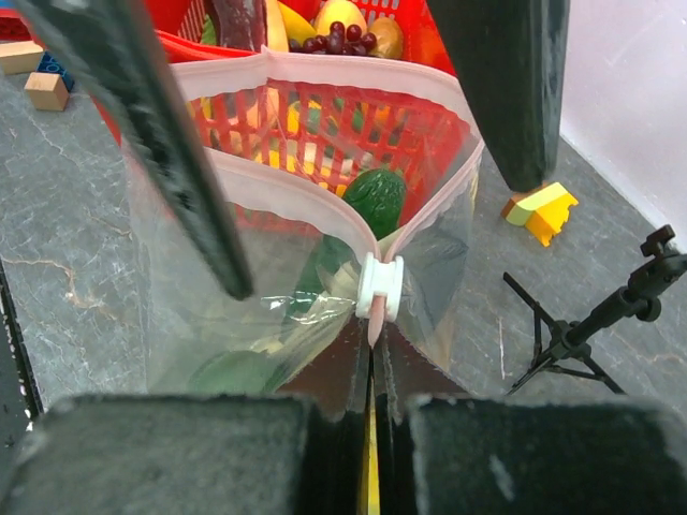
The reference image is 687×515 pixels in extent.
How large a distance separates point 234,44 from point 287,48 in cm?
5.7

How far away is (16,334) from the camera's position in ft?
1.42

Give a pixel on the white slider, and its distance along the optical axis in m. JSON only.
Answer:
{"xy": [379, 284], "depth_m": 0.110}

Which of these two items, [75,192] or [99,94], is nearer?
[99,94]

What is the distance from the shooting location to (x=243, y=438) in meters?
0.03

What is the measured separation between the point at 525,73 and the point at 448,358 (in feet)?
1.21

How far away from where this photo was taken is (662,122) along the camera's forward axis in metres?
0.56

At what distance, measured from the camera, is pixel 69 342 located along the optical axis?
423 mm

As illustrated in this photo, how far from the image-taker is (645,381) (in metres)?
0.47

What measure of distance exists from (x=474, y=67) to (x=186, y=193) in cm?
6.4

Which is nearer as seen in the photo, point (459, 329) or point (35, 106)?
point (459, 329)

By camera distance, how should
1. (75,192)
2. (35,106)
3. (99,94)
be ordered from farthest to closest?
(35,106), (75,192), (99,94)

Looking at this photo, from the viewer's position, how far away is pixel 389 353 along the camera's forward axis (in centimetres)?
9.8

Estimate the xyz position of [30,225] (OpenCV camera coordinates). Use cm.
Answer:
(-31.0, -3.2, 48.3)

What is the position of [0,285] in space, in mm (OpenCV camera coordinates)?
(-314, 26, 447)

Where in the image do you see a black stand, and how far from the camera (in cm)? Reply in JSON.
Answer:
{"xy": [590, 322], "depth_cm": 36.6}

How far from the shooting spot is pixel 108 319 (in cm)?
44.0

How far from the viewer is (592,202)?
602mm

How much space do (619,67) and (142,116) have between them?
69.8 centimetres

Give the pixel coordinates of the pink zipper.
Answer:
(279, 188)
